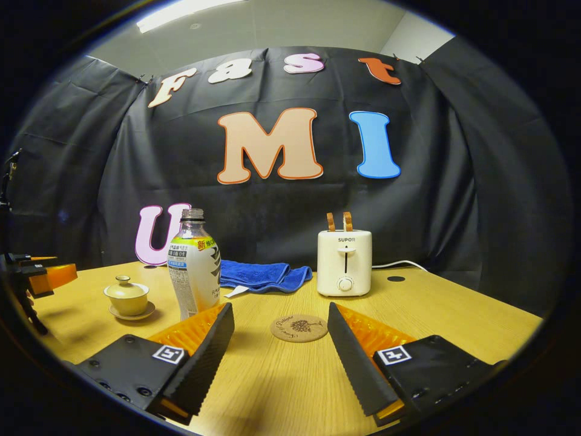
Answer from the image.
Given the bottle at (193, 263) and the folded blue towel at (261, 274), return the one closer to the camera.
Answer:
The bottle.
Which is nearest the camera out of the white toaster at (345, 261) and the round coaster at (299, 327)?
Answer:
The round coaster.
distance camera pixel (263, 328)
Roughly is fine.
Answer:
271mm.
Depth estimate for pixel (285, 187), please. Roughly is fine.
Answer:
659mm.
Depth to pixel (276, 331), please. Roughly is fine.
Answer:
258mm.
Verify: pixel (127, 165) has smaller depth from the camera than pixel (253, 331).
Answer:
Nope.
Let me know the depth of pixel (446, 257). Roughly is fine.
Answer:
524mm.
